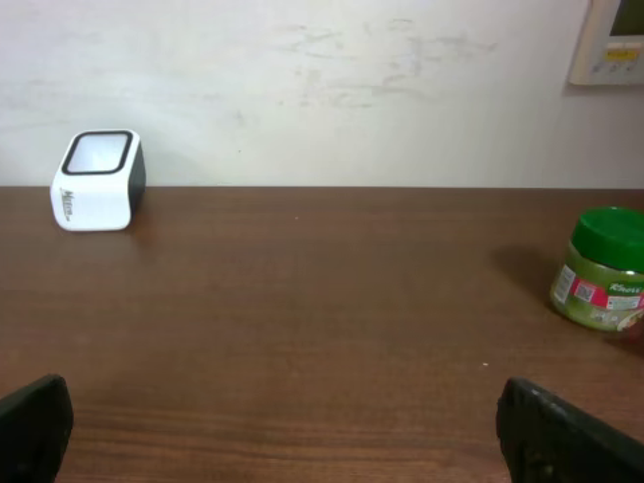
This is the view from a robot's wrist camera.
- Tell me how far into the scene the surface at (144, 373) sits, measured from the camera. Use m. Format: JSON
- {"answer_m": 0.315}
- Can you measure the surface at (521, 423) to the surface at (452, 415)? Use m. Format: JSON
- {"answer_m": 0.229}
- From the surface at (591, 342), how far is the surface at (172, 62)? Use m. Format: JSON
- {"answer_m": 0.540}
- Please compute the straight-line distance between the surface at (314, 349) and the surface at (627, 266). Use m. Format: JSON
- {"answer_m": 0.242}
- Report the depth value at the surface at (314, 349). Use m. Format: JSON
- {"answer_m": 0.346}
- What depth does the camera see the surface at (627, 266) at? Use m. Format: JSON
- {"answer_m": 0.344}
